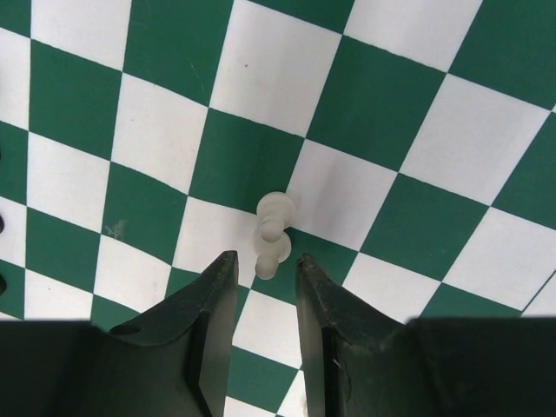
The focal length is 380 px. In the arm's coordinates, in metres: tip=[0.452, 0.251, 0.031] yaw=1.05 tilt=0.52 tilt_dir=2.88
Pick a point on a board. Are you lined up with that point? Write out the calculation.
Board: at (438, 119)
Spot straight below the gripper: (264, 258)
Offset right in the image ≈ 0.060 m
Offset up in the image ≈ 0.054 m
Image right, in the arm's axes = (cos(yaw), sin(yaw)) = (cos(1.05), sin(1.05)) = (0.498, 0.867)
Image up, in the arm's axes = (-sin(yaw), cos(yaw)) = (-0.867, 0.498)
Move = offset right × image right + offset up × image up = 0.060 × (0.498, 0.867) + 0.054 × (-0.867, 0.498) = (-0.017, 0.079) m
Goal = tip + move = (0.452, 0.251) + (-0.017, 0.079) = (0.435, 0.330) m
Length of the move = √((-0.017)² + 0.079²) = 0.081 m
Lined up (within 0.02 m)? 0.081 ≥ 0.02, so no
